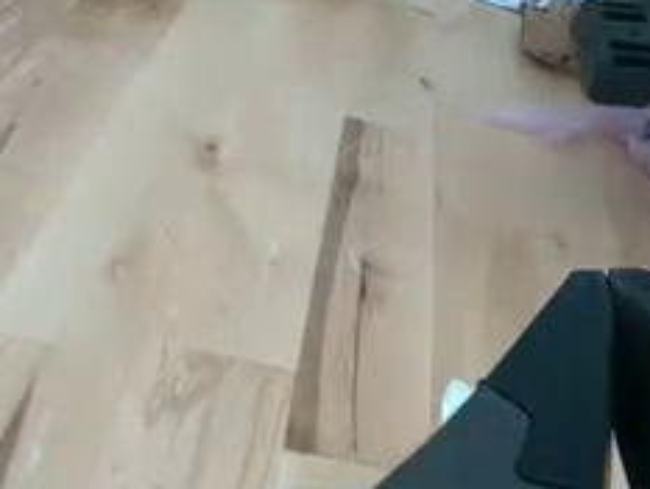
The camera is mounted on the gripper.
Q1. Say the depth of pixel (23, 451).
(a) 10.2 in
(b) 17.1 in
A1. (a) 10.2 in

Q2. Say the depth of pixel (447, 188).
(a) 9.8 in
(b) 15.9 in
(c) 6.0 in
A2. (b) 15.9 in

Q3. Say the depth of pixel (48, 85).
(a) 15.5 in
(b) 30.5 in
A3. (a) 15.5 in

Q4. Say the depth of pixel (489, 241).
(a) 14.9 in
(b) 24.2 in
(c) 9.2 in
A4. (a) 14.9 in

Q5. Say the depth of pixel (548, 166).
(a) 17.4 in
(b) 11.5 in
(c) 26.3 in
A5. (a) 17.4 in

